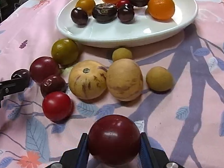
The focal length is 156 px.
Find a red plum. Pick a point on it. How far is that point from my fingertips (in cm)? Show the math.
Where the fingertips would meet: pixel (116, 140), depth ≈ 12.9 cm
Red plum: pixel (113, 139), depth ≈ 10.1 cm
Ahead = object depth - fingertip depth = 10.1 - 12.9 = -2.8 cm
Right of the fingertips ≈ -0.2 cm
Down from the fingertips ≈ -0.9 cm
Total distance = √(ahead² + right² + down²) = √((-2.8)² + (-0.2)² + (-0.9)²) = 2.9 cm
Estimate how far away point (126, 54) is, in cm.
18.2
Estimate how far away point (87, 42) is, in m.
0.19
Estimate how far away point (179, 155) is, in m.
0.12
